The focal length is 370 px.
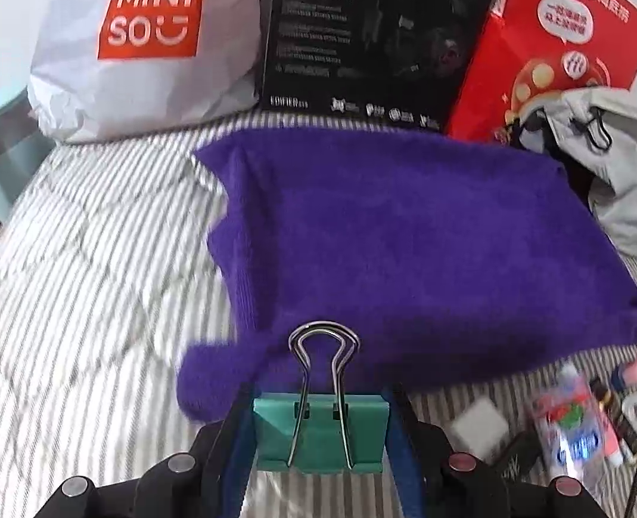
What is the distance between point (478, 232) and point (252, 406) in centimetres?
25.1

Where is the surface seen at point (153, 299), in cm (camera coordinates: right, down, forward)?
(-10.3, 2.4, 21.1)

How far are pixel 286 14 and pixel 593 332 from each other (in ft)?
1.222

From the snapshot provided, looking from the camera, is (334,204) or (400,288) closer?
(400,288)

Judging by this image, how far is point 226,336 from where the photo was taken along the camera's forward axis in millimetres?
202

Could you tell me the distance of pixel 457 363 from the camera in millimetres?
177

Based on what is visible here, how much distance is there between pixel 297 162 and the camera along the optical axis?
0.291 meters

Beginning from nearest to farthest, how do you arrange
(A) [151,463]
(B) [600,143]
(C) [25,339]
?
(A) [151,463] → (C) [25,339] → (B) [600,143]

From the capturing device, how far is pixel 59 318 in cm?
19.2

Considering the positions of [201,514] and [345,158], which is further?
[345,158]

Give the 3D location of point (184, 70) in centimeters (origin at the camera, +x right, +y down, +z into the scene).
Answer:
(-11.4, -16.5, 27.2)

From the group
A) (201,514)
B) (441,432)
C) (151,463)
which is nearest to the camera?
(201,514)

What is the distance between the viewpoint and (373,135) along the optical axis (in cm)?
30.5

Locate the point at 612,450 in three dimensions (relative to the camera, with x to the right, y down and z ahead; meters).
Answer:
(0.205, 0.124, 0.165)

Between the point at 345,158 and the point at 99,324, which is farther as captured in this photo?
the point at 345,158

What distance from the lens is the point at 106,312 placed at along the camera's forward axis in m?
0.200

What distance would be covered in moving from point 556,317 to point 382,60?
289 mm

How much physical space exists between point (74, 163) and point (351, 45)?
29.4 cm

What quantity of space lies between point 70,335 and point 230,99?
265mm

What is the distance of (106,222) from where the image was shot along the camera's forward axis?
249mm

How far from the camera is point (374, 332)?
0.210 m

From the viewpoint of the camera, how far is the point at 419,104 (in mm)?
370

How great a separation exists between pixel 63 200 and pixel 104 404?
19.5cm
